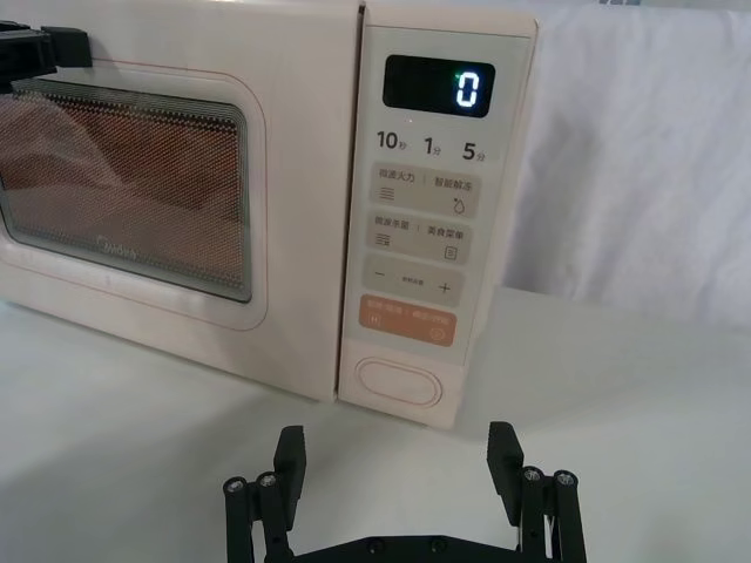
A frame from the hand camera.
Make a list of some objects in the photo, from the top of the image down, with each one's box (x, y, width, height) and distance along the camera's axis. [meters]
1. pink microwave oven: [0, 0, 537, 427], 0.261 m
2. white curtain: [503, 2, 248, 325], 0.534 m

